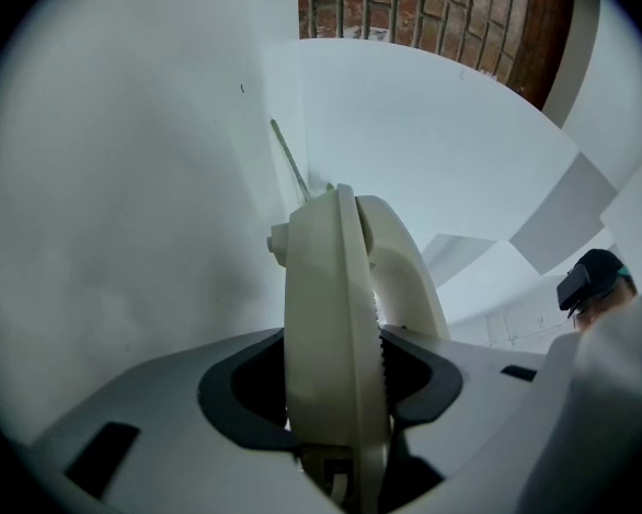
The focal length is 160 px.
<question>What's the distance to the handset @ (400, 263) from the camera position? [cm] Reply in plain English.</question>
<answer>The camera is separated from the handset @ (400, 263) by 10.5 centimetres.</answer>
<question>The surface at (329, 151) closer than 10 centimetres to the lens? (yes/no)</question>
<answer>No.</answer>
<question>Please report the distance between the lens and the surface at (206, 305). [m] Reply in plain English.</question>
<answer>From where the picture was taken, the surface at (206, 305) is about 0.086 metres away.</answer>
